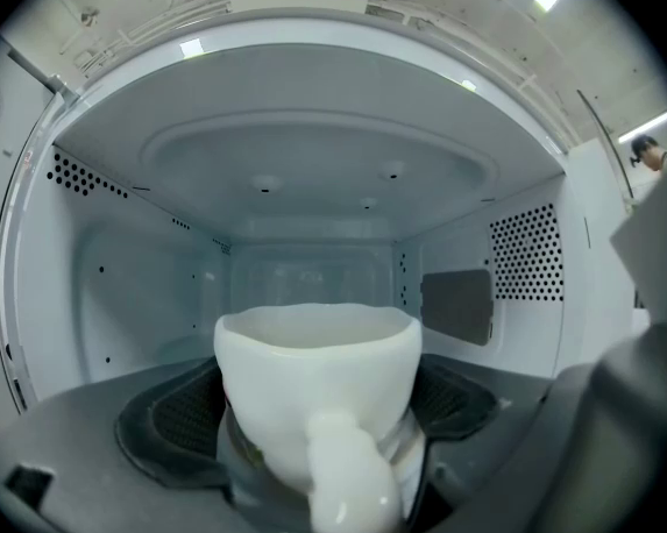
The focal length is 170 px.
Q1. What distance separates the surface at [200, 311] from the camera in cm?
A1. Looks like 19.7 centimetres.

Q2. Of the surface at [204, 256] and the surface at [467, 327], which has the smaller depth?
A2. The nearer one is the surface at [467, 327].

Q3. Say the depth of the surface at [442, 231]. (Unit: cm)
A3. About 19.3 centimetres from the camera.

